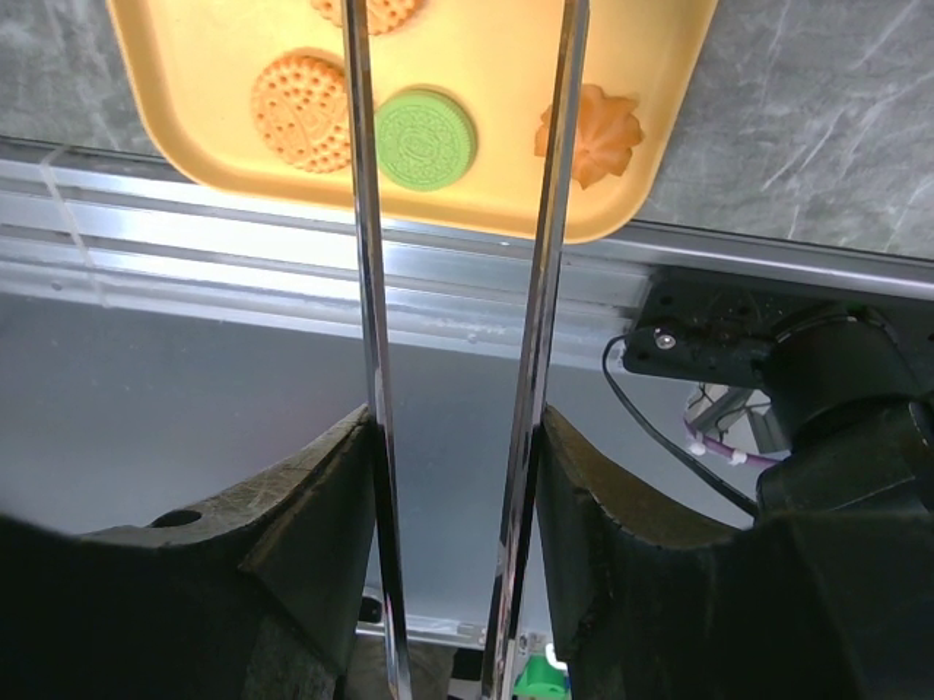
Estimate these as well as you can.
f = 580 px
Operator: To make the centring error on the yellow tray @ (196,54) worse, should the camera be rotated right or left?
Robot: Right.
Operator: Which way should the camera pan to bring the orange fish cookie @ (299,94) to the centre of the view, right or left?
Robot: Left.
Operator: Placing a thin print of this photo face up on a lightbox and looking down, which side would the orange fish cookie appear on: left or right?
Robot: Left.
